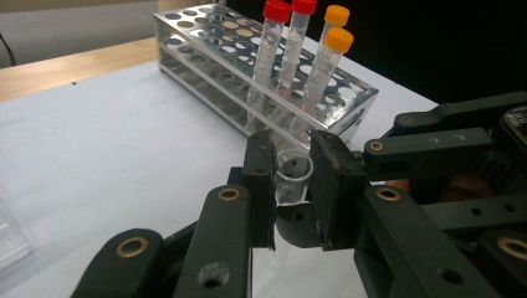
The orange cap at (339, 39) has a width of 0.8 inches.
